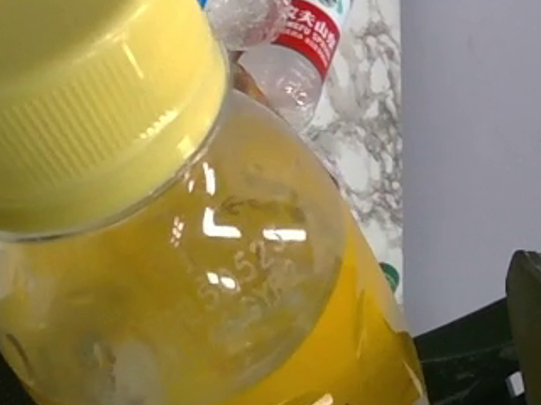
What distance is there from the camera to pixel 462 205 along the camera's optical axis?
0.862 m

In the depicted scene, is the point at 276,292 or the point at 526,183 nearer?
the point at 276,292

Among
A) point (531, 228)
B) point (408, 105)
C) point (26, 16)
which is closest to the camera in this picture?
point (26, 16)

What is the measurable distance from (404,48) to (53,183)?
87.6 centimetres

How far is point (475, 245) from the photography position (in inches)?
33.61

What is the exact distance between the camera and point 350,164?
28.34 inches

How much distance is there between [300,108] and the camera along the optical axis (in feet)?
1.660

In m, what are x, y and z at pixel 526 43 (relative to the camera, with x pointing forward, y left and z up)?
(0.829, -0.301, 0.187)

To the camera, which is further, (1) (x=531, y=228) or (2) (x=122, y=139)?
(1) (x=531, y=228)

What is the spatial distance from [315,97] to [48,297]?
44.3cm

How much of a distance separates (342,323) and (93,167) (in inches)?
1.76

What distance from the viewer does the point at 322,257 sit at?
0.093 meters

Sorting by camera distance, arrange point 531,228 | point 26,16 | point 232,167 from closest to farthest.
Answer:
point 26,16, point 232,167, point 531,228

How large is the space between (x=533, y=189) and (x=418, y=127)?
159 mm

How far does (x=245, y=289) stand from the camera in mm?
85

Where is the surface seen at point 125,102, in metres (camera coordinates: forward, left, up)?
(0.062, 0.012, 0.008)

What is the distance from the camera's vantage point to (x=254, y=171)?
8.4 cm

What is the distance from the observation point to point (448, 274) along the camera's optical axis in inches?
34.20

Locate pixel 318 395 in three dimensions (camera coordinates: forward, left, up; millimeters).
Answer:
(97, -7, -25)

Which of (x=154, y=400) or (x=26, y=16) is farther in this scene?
(x=154, y=400)

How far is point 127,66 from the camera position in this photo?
0.061 m

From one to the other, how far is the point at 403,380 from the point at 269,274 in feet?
0.140

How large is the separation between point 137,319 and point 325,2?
19.10 inches
